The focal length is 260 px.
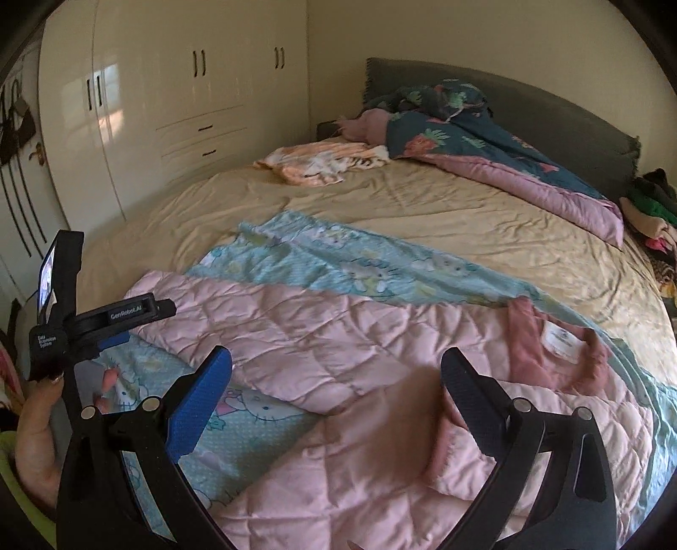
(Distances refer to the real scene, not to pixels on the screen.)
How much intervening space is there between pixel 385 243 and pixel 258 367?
1.195 ft

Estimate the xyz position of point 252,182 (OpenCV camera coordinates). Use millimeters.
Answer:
(-300, -340, 846)

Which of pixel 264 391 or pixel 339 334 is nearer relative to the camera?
pixel 264 391

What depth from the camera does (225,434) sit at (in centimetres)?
23.3

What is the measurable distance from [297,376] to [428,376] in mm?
149

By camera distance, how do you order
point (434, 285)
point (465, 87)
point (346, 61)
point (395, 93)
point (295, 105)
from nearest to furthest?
point (434, 285), point (465, 87), point (395, 93), point (346, 61), point (295, 105)

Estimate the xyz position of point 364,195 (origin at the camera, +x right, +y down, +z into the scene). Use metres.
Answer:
(0.082, -0.248, 0.751)

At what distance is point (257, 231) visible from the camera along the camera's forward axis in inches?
20.29

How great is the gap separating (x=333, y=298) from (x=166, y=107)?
6.012 ft

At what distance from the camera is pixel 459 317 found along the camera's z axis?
13.38 inches

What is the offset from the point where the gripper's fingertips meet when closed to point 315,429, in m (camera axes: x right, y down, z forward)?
(-0.023, 0.122, 0.109)

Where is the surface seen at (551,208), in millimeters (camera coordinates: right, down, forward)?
(858, -278, 749)

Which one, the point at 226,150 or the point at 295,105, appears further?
the point at 295,105

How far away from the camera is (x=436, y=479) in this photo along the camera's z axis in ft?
0.505

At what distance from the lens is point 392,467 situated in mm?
195

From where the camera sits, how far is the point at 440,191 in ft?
2.639

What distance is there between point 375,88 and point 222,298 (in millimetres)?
1940

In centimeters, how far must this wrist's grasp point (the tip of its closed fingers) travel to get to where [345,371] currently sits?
16.1

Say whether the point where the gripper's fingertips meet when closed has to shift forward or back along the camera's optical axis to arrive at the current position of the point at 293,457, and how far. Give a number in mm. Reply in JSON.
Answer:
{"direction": "forward", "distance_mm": 73}

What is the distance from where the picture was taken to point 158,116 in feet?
3.834

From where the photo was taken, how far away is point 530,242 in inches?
22.64

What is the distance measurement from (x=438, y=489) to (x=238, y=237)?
1.831 ft

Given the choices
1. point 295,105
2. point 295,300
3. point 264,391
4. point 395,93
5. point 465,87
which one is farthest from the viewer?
point 295,105

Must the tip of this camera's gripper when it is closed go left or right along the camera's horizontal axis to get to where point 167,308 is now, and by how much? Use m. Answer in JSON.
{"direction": "left", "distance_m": 0.164}

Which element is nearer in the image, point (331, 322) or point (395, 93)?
point (331, 322)

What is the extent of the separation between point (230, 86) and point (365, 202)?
1742 mm

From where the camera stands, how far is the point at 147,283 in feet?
1.327
